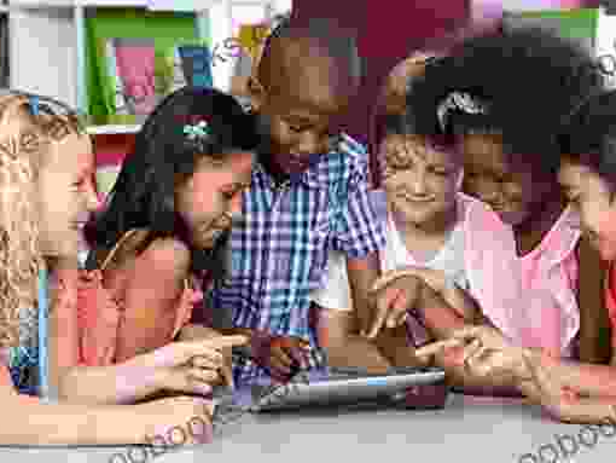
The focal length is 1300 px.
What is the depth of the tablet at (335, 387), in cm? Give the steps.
Edges: (252, 401), (445, 388)
Real span: about 25.1 cm
Span in the image = sqrt((445 - 252)^2 + (401 - 388)^2) = 193 px
Distance from the camera = focal length * real span / span in the image = 1300 * 25.1 / 193 = 169.1 cm
